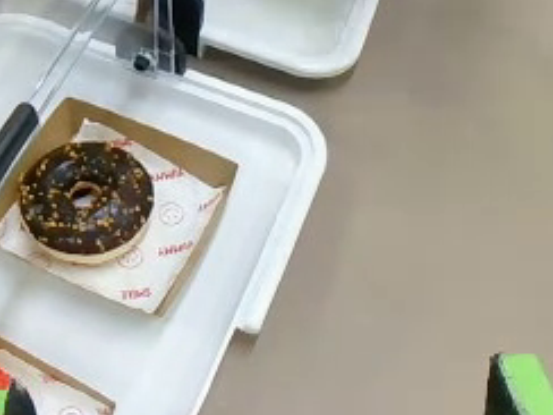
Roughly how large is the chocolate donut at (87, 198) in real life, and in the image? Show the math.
True span ≈ 9.3 cm
Edge pixels: (19, 202), (152, 202)
Apparent span = 152 - 19 = 133 px
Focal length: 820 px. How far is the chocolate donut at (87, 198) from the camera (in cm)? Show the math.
Depth = focal length * true span / apparent span = 820 * 9.3 / 133 = 57.3 cm
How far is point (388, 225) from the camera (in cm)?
59.6
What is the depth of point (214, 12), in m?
0.691
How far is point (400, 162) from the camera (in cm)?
62.8
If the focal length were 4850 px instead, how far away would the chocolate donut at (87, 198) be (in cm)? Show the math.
Depth = focal length * true span / apparent span = 4850 * 9.3 / 133 = 339.1 cm
